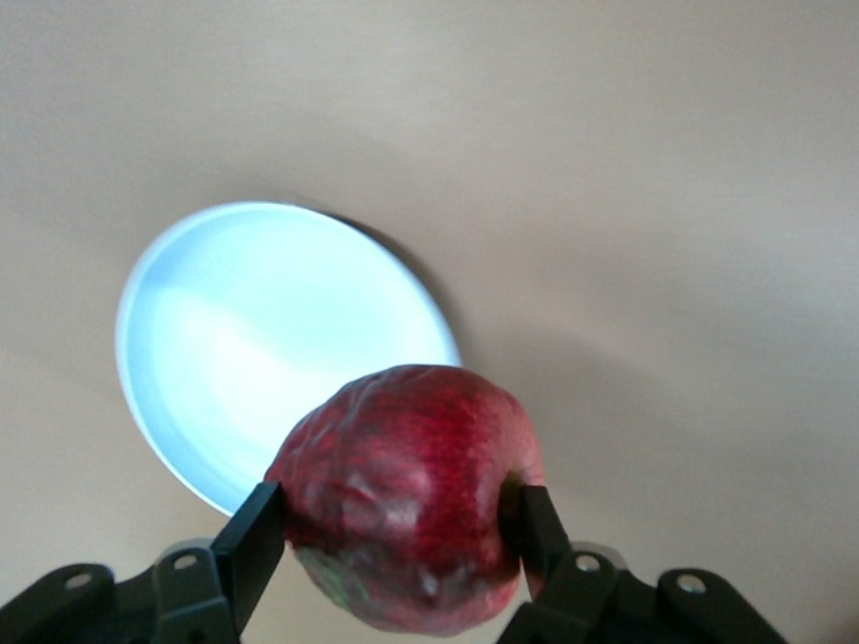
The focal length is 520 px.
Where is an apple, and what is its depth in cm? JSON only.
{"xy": [397, 475], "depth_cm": 12.9}
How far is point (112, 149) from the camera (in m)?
0.287
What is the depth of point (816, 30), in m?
0.217
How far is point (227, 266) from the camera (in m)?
0.285
